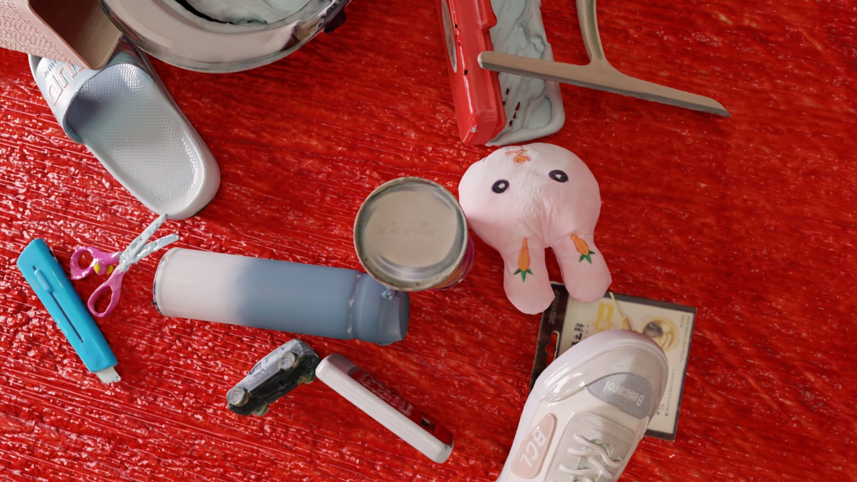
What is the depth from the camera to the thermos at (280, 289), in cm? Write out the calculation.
Opposite edges: (154, 279), (408, 312)
True size parallel to the image plane: about 22.9 cm
Apparent size = sqrt((408 - 154)^2 + (312 - 279)^2) = 256 px
Focal length: about 610 px
Depth = focal length * true size / apparent size = 610 * 22.9 / 256 = 54.6 cm
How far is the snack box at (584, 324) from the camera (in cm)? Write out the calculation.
Opposite edges: (536, 347), (686, 374)
True size parallel to the image plane: about 13.0 cm
Apparent size = sqrt((686 - 536)^2 + (374 - 347)^2) = 152 px
Depth = focal length * true size / apparent size = 610 * 13.0 / 152 = 52.2 cm
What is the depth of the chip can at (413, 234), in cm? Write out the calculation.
Opposite edges: (353, 238), (471, 238)
True size parallel to the image plane: about 9.0 cm
Apparent size = 471 - 353 = 118 px
Depth = focal length * true size / apparent size = 610 * 9.0 / 118 = 46.5 cm
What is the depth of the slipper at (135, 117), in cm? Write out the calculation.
Opposite edges: (28, 56), (214, 195)
True size parallel to the image plane: about 21.5 cm
Apparent size = sqrt((214 - 28)^2 + (195 - 56)^2) = 232 px
Depth = focal length * true size / apparent size = 610 * 21.5 / 232 = 56.5 cm
